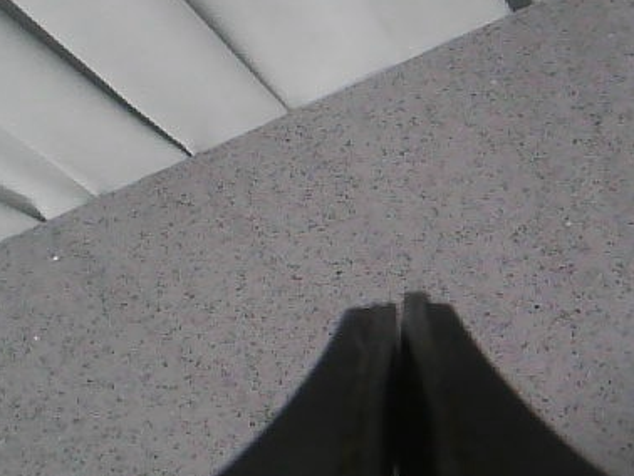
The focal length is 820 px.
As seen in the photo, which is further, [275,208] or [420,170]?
[275,208]

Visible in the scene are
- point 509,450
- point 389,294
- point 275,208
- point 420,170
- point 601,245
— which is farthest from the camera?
point 275,208

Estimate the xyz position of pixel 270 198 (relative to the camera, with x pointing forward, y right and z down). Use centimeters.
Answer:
(62.0, -3.4, -3.0)

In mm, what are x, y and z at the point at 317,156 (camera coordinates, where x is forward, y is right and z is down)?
(619, 0, -61)

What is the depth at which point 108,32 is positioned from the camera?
21.34 inches

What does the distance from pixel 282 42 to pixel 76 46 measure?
14.6 cm

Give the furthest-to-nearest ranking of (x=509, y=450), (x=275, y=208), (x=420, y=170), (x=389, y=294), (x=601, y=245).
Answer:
(x=275, y=208) → (x=420, y=170) → (x=389, y=294) → (x=601, y=245) → (x=509, y=450)

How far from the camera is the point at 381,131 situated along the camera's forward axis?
60.5cm

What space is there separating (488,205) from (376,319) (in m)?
0.43

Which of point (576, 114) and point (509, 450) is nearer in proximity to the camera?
point (509, 450)

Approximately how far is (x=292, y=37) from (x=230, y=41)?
45mm

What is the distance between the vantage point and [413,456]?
100 mm

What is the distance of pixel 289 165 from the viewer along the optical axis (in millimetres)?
627

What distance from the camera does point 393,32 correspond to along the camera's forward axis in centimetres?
60.5

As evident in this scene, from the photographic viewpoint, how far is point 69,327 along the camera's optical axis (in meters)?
0.64

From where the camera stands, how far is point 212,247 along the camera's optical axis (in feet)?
2.04

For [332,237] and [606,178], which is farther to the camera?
[332,237]

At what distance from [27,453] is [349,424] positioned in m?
0.57

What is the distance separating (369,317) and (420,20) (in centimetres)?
51.8

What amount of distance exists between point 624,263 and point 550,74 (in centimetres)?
15.9

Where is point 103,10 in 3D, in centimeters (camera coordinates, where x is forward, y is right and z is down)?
(52.8, -13.5, -14.4)

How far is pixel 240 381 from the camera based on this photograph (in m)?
0.56

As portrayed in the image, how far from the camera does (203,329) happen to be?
588 millimetres
